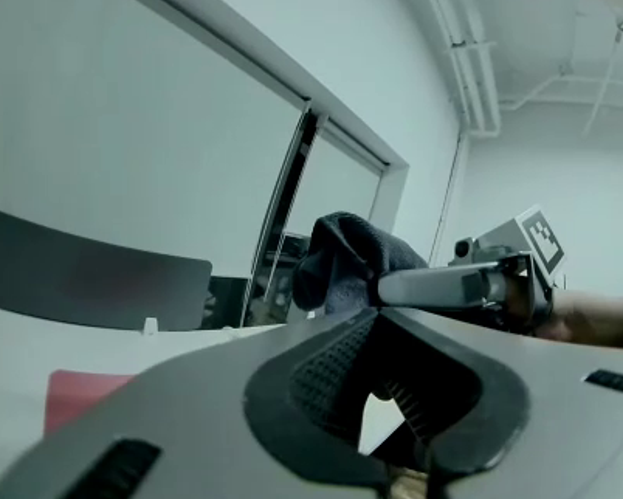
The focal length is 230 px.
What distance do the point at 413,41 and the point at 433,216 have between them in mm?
1482

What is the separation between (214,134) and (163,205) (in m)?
0.296

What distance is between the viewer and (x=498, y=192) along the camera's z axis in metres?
1.897

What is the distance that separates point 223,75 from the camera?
704mm

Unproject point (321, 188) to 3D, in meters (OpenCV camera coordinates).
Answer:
(0.047, -0.323, 1.231)

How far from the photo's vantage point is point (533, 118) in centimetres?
159.4

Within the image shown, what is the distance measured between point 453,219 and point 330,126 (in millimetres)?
1769

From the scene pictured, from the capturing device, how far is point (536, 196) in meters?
1.633

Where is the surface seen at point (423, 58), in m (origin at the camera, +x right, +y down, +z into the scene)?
(0.761, -1.390, 1.208)

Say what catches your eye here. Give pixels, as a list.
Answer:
- cloth (340, 258)

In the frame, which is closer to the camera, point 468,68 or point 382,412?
point 382,412

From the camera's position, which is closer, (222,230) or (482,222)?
(222,230)

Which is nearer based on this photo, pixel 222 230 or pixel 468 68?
pixel 222 230

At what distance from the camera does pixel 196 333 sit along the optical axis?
772 mm

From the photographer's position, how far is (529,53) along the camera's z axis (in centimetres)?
113.3

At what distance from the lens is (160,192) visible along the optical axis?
0.730 m

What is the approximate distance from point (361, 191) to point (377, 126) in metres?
0.462

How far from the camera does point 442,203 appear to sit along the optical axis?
6.719 ft
